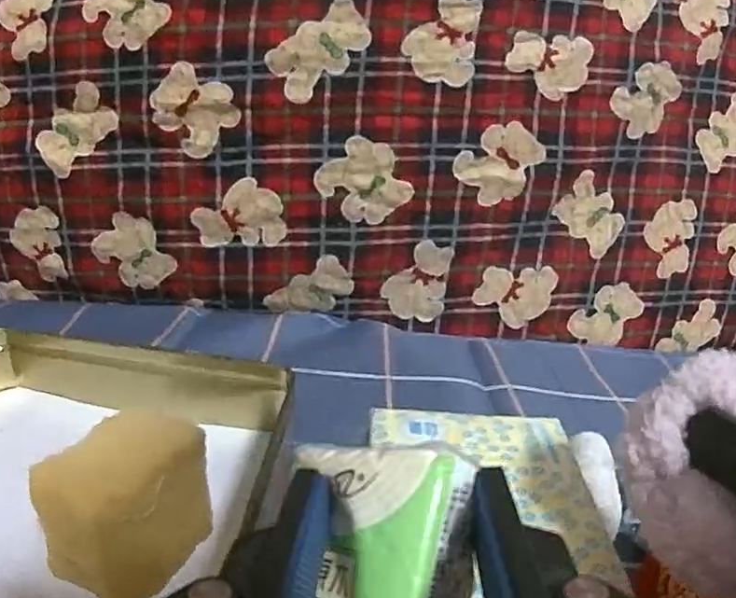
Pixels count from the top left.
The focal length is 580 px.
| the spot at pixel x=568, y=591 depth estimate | 2.9 inches |
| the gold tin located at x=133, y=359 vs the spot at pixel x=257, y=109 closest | The gold tin located at x=133, y=359 |
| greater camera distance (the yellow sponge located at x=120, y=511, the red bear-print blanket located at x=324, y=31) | The red bear-print blanket |
